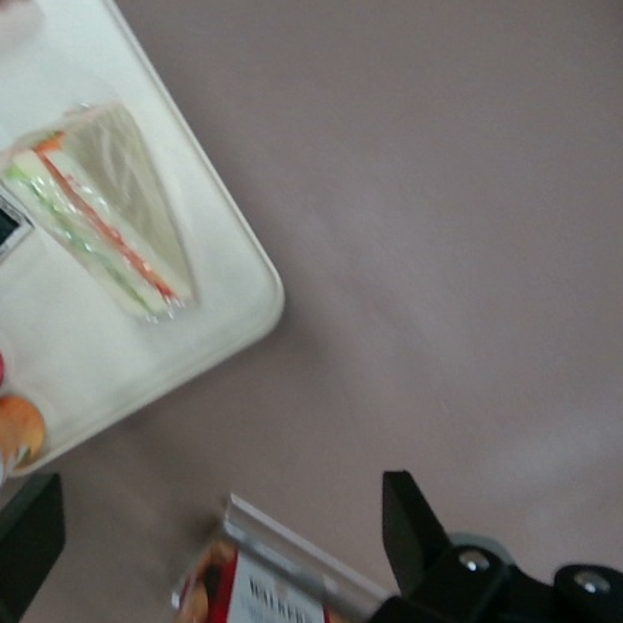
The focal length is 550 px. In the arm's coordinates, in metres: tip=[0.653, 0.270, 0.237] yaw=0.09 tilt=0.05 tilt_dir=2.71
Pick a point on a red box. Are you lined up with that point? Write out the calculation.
Red box: pixel (256, 594)
Spot straight below the gripper: (265, 330)
Gap right in the picture ≈ -0.008 m
Gap up in the picture ≈ -0.165 m
Picture right, in the arm's axes = (cos(yaw), sin(yaw)) = (cos(0.09), sin(0.09)) = (0.996, 0.090)
Picture up, in the arm's axes = (-sin(yaw), cos(yaw)) = (-0.090, 0.996)
Move = gap right × picture right + gap up × picture up = -0.008 × (0.996, 0.090) + (-0.165) × (-0.090, 0.996) = (0.007, -0.165) m
New position = tip + move = (0.653, 0.270) + (0.007, -0.165) = (0.660, 0.105) m
Distance to move = √(0.007² + (-0.165)²) = 0.165 m
Lined up (within 0.02 m)? 0.165 ≥ 0.02, so no
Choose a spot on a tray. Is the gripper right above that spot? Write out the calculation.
Tray: pixel (235, 312)
Spot straight below the gripper: (265, 330)
Gap right in the picture ≈ -0.022 m
Gap up in the picture ≈ 0.013 m
Picture right, in the arm's axes = (cos(yaw), sin(yaw)) = (cos(0.09), sin(0.09)) = (0.996, 0.090)
Picture up, in the arm's axes = (-sin(yaw), cos(yaw)) = (-0.090, 0.996)
Move = gap right × picture right + gap up × picture up = -0.022 × (0.996, 0.090) + 0.013 × (-0.090, 0.996) = (-0.023, 0.011) m
New position = tip + move = (0.653, 0.270) + (-0.023, 0.011) = (0.630, 0.281) m
Distance to move = √((-0.023)² + 0.011²) = 0.025 m
Lined up (within 0.02 m)? 0.025 ≥ 0.02, so no
